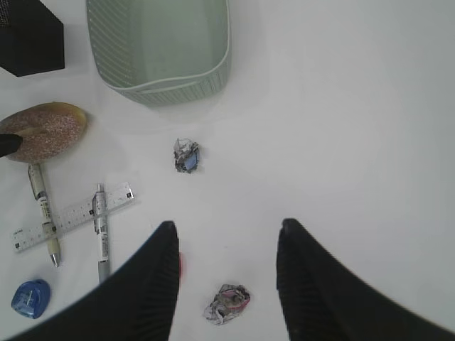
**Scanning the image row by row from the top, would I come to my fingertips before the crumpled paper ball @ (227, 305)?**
yes

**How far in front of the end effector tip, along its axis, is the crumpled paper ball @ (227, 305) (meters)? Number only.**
0.18

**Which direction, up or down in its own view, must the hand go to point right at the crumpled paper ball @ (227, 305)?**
down

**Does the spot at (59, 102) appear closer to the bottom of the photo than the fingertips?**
no

